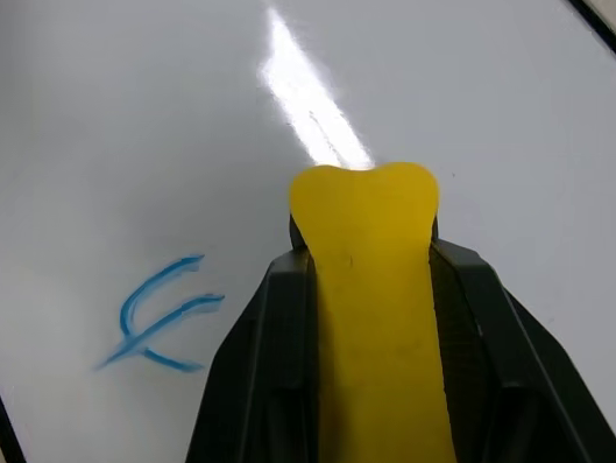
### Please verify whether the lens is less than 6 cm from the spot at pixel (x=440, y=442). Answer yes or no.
no

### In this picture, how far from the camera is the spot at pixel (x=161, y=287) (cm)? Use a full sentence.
Measured from the camera, the spot at pixel (x=161, y=287) is 12.9 cm away.

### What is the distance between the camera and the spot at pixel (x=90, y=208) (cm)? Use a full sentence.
The distance from the camera to the spot at pixel (x=90, y=208) is 13.4 cm.

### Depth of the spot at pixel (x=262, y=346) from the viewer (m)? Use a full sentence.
Relative to the camera, the spot at pixel (x=262, y=346) sits at a depth of 0.067 m.

